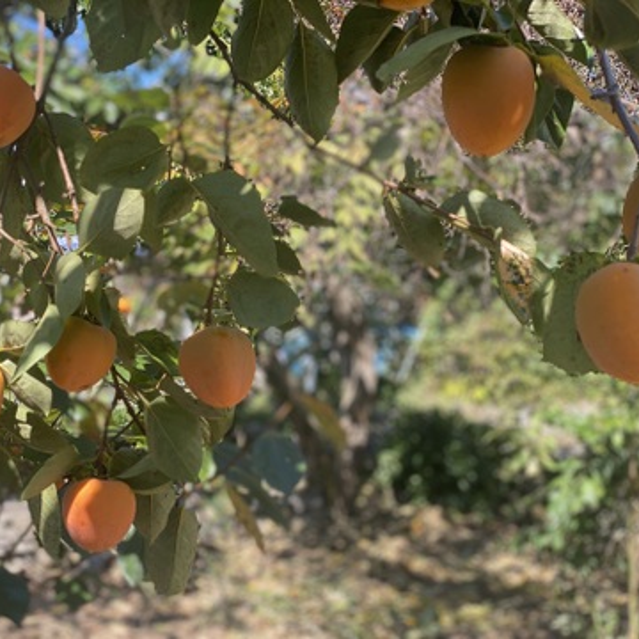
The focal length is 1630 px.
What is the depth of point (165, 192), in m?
1.137
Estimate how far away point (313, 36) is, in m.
1.184
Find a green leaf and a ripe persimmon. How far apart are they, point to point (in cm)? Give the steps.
Green leaf: at (565, 315), depth ≈ 98.3 cm
Ripe persimmon: at (636, 322), depth ≈ 90.3 cm
Difference across the image ≈ 2.7 cm
Depth difference = 98.3 - 90.3 = 8.0 cm
Distance = sqrt(difference across the image^2 + depth difference^2) = sqrt(2.7^2 + 8.0^2) = 8.4 cm
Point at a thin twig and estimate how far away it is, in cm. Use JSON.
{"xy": [215, 277], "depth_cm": 117.4}
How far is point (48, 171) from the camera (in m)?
1.210
